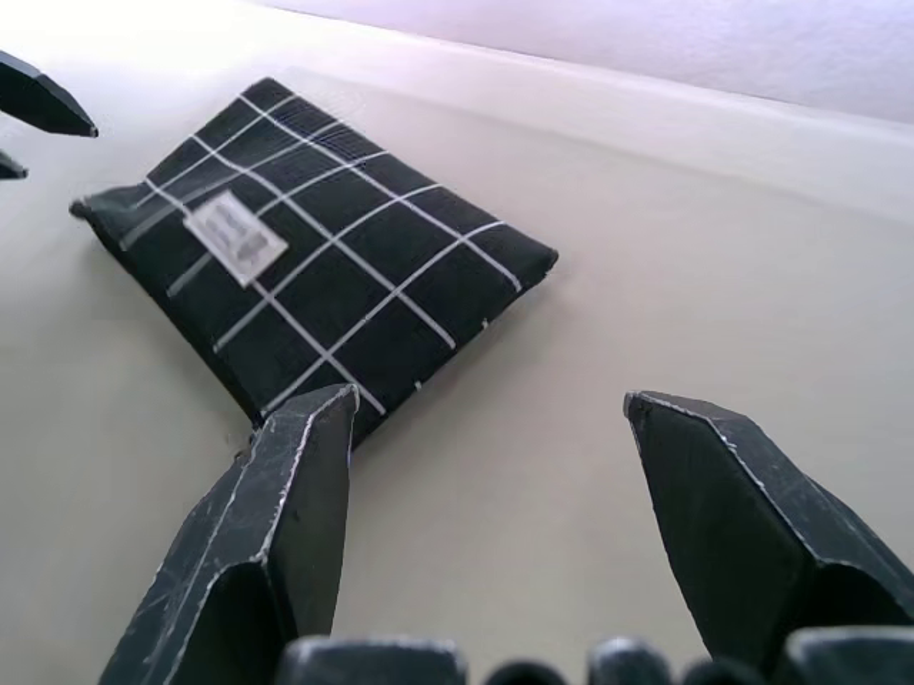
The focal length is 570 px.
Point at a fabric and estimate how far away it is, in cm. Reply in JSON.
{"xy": [394, 270], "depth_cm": 21.9}
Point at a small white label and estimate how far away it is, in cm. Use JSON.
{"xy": [223, 224], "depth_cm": 25.2}
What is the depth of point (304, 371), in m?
0.206
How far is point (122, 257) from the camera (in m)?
0.266
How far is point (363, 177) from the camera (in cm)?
25.4
